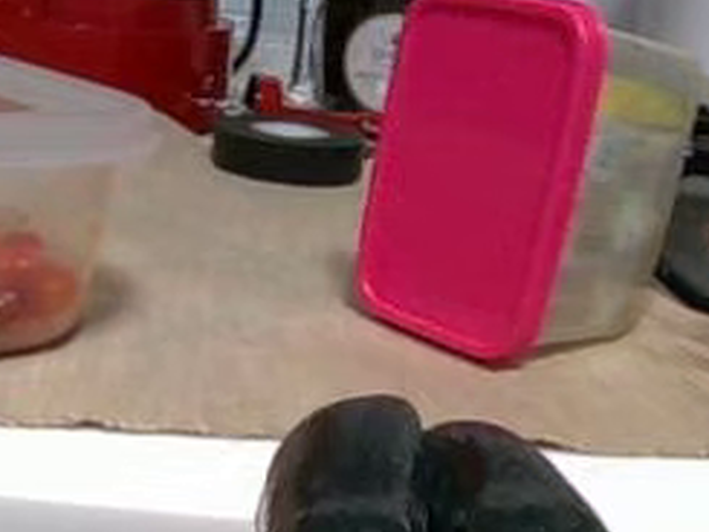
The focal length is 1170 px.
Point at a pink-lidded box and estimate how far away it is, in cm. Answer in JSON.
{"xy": [533, 140], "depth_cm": 29.4}
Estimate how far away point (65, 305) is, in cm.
28.2
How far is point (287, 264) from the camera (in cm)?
38.1
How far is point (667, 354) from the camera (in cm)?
32.0
